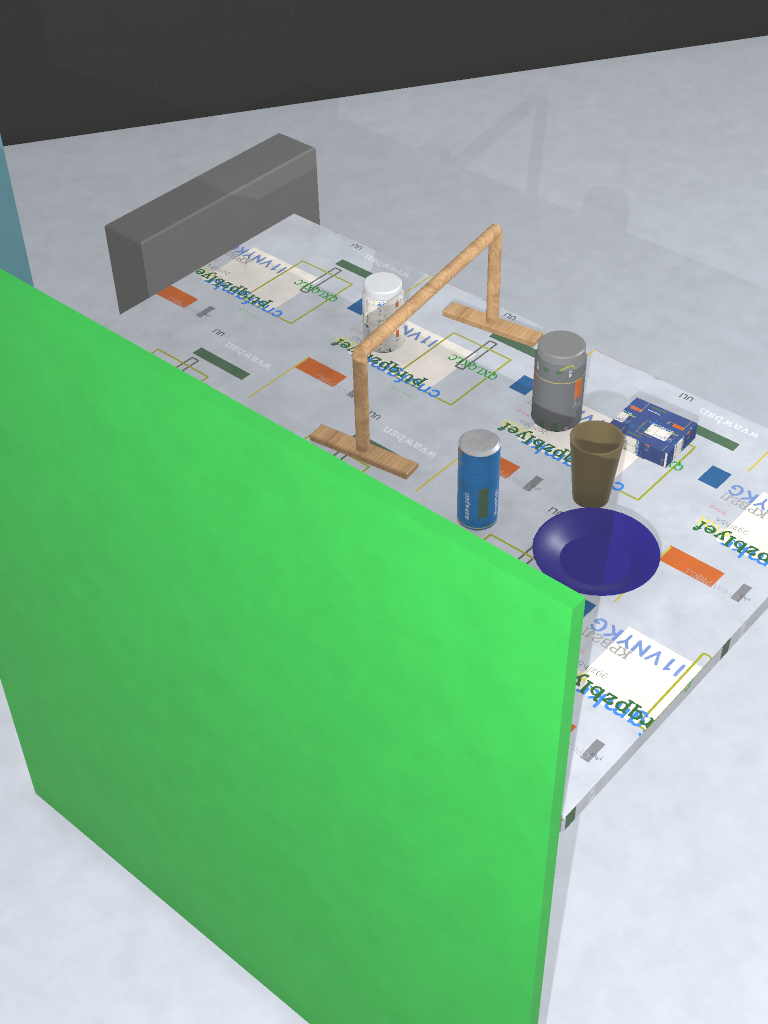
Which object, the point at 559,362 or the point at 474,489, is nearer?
the point at 474,489

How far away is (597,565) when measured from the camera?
1771 mm

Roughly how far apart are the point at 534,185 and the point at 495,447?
8.664ft

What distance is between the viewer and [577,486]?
6.030ft

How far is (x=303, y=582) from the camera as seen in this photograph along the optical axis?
59.72 inches

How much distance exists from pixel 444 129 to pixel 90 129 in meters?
1.128

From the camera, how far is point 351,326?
2172 mm

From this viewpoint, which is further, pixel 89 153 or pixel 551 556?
pixel 89 153

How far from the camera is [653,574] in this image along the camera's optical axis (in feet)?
5.687

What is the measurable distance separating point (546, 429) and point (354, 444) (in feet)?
0.885

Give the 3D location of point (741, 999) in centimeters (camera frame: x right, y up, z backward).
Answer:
(57.8, -78.8, -227.9)

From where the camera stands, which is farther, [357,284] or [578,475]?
[357,284]

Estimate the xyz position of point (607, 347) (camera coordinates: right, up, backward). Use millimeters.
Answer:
(571, 420, -3599)

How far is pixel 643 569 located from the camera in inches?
68.95

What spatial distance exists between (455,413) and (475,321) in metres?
0.214

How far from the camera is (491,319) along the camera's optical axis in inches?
84.31

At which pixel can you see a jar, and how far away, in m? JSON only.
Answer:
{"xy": [381, 306], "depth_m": 2.056}

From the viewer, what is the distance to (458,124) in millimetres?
4502
